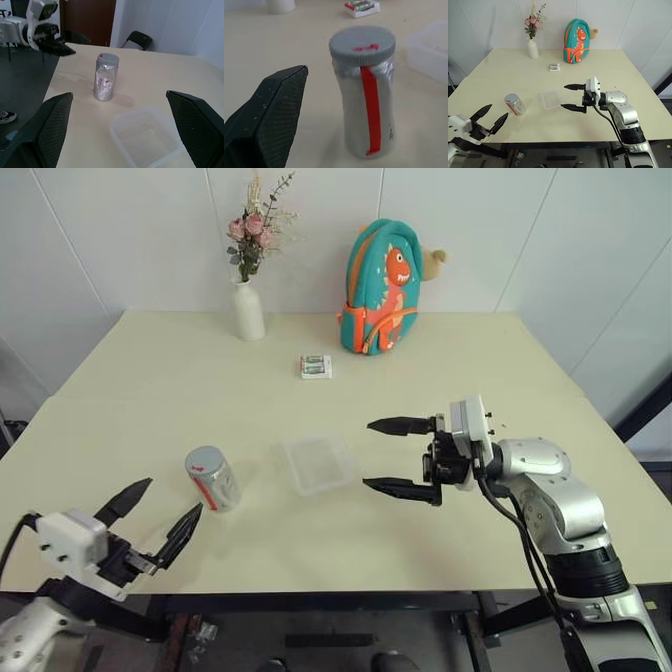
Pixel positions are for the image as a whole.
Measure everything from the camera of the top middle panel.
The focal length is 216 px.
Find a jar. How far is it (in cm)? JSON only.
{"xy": [363, 98], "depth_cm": 16.6}
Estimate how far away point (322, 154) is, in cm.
21.0
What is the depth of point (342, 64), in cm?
15.7
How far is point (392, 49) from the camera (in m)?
0.159
